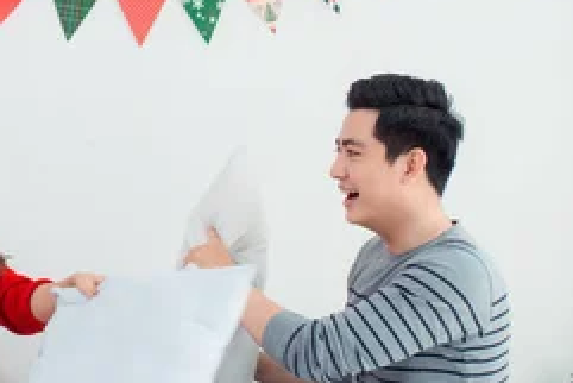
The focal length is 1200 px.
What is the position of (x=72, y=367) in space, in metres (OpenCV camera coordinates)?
(-0.32, 0.26, 1.78)

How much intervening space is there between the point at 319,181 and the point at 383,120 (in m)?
1.14

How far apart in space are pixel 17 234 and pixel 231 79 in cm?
69

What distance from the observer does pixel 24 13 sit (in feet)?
10.1

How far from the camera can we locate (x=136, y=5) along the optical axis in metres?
3.10

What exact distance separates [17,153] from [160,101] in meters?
0.40

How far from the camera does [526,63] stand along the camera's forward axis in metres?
3.25

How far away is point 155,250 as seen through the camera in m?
3.14

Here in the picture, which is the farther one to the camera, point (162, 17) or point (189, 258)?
point (162, 17)

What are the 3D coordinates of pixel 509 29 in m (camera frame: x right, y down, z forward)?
(0.58, -0.43, 3.25)

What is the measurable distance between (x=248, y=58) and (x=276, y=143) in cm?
24

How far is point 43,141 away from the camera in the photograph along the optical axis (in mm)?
3093

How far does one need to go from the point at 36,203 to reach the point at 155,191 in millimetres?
315

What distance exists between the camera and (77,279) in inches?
80.0

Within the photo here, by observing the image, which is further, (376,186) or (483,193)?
(483,193)

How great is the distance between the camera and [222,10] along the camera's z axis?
313cm

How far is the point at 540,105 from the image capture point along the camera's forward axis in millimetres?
3259

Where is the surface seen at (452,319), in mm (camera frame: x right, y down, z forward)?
(249, 195, 1872)

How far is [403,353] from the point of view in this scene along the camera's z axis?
1.85m

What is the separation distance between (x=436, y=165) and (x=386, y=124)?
0.11m

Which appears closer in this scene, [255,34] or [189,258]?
[189,258]
